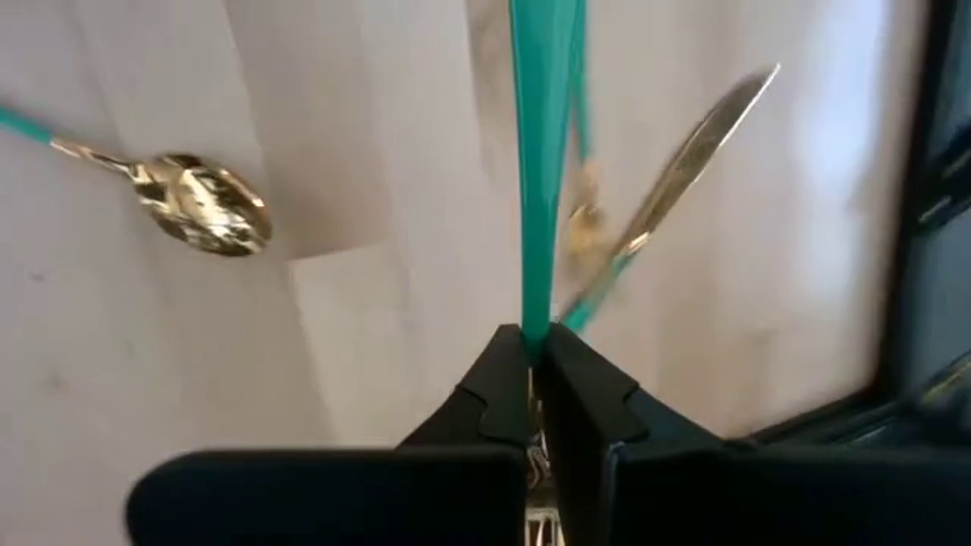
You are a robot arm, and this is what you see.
**Question:** Is the spoon @ [205, 205] beyond where the jaws end up after a 200 mm advance along their pointing direction? Answer yes or no.
**Answer:** no

**Question:** How far from the tips of my gripper is the knife @ [685, 152]? Reply in plain English.
**Answer:** The gap is 206 mm.

**Question:** Please say if the spoon @ [205, 205] is on the left or right of the tool. Reply in plain English.
**Answer:** Easy: left.

